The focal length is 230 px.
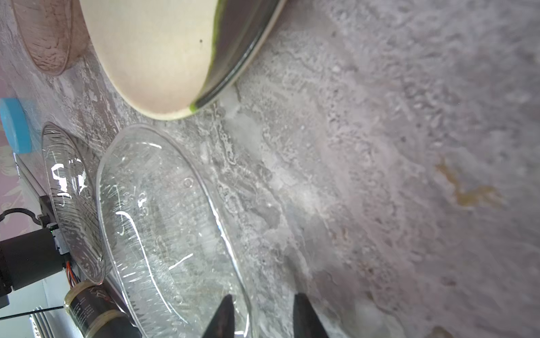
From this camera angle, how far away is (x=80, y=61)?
0.627 ft

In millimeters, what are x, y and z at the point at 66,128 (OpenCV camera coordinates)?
(-221, -41, 243)

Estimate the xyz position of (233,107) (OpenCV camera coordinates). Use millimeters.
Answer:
(-17, -26, 105)

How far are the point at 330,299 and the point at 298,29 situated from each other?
0.322 ft

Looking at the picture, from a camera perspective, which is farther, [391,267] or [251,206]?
[251,206]

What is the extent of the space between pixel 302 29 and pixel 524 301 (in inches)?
3.84

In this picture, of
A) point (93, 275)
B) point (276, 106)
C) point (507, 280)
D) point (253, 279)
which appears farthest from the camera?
point (93, 275)

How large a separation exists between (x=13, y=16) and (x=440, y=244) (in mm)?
466

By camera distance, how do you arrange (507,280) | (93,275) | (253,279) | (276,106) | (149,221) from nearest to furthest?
(507,280) < (276,106) < (253,279) < (149,221) < (93,275)

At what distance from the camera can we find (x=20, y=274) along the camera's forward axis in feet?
0.890

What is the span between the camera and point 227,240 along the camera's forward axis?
0.124m

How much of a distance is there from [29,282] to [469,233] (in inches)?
17.53

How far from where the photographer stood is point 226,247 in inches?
4.94

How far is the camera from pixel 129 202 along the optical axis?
17.6 cm

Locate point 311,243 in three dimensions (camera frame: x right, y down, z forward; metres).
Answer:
(0.017, 0.029, 0.095)

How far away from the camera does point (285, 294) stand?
108mm

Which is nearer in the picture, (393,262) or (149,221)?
(393,262)

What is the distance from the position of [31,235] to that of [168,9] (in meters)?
0.362

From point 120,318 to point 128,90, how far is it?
0.227 m

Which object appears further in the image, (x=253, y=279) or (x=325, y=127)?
(x=253, y=279)

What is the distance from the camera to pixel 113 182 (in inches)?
7.01

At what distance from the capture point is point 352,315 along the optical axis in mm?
90

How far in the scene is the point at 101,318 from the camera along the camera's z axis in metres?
0.223
